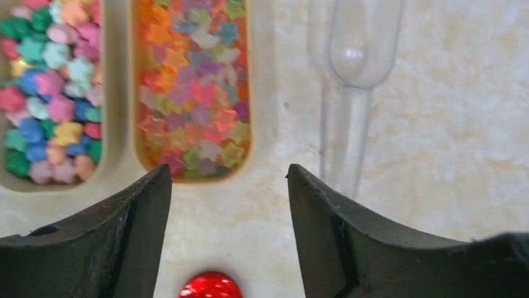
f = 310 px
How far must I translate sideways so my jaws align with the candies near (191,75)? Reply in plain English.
Measured sideways from the fingers, the position of the candies near (191,75) is 3.6 cm to the left.
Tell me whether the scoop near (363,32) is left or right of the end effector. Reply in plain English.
In this image, the scoop near (363,32) sits on the gripper's right.
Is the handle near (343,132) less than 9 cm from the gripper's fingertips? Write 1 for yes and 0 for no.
0
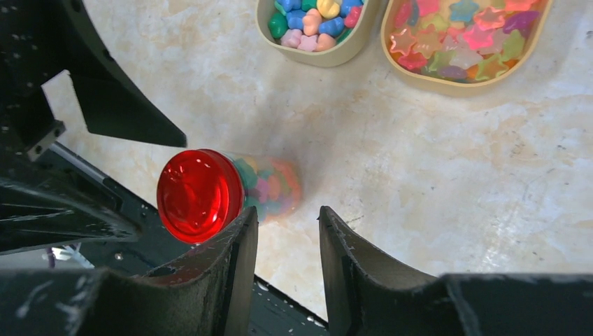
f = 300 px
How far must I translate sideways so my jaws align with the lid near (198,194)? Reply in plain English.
Measured sideways from the fingers, the position of the lid near (198,194) is 5.9 cm to the left.
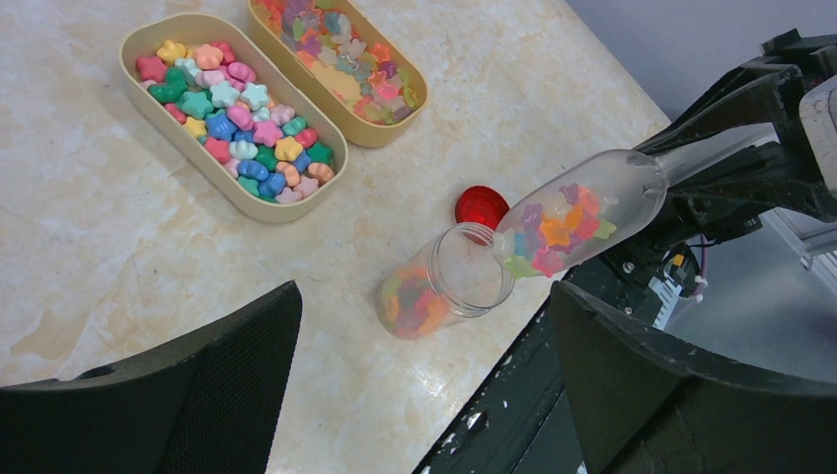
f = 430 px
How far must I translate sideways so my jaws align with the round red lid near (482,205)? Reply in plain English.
Measured sideways from the fingers, the position of the round red lid near (482,205) is 6.0 cm to the right.
